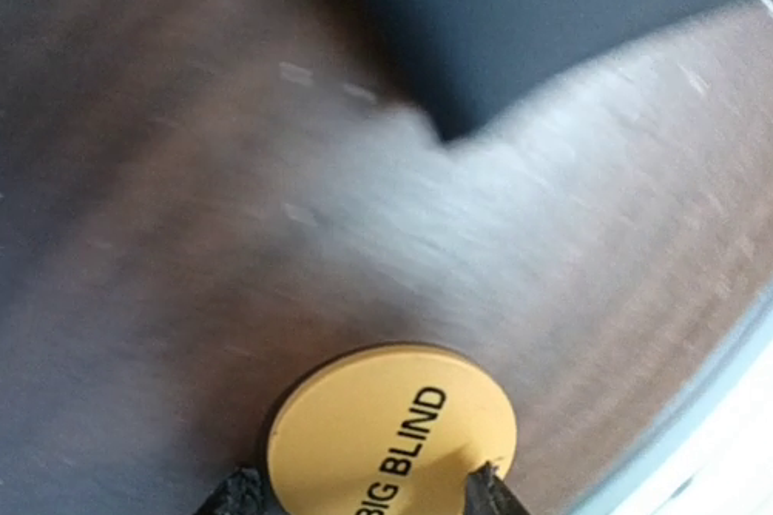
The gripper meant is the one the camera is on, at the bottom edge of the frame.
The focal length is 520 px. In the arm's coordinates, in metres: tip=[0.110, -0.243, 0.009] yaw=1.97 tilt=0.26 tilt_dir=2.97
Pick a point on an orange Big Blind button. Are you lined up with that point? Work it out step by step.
Orange Big Blind button: at (377, 440)
Going straight down, the gripper lands at: (363, 495)
Error right in the image ≈ 0.003 m
Error up in the image ≈ 0.014 m
Image right, in the arm's axes = (cos(yaw), sin(yaw)) = (cos(1.97), sin(1.97)) = (-0.389, 0.921)
Image up, in the arm's axes = (-sin(yaw), cos(yaw)) = (-0.921, -0.389)
Move = error right * image right + error up * image up = 0.003 * (-0.389, 0.921) + 0.014 * (-0.921, -0.389) = (-0.014, -0.003) m
Goal = tip + move = (0.110, -0.243) + (-0.014, -0.003) = (0.096, -0.246) m
Length of the move = sqrt((-0.014)^2 + (-0.003)^2) = 0.014 m
Lined up (within 0.02 m)? 0.014 < 0.02, so yes
